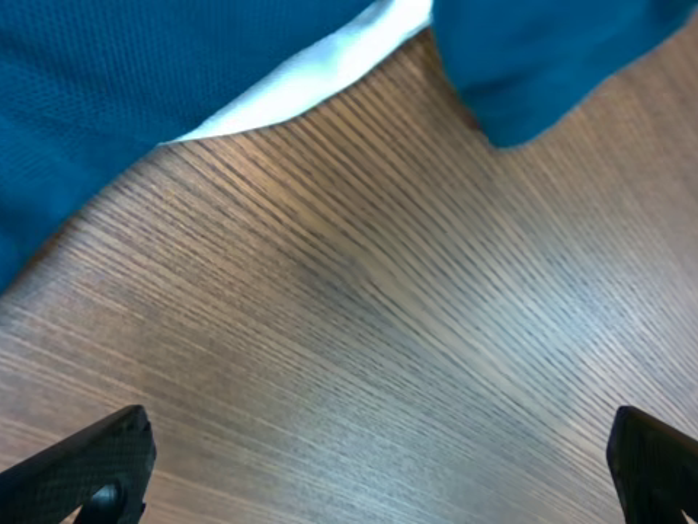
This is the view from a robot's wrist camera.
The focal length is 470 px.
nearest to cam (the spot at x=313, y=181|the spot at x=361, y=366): spot at x=313, y=181
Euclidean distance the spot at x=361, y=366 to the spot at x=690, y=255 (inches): 5.0
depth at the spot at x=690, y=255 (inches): 6.4
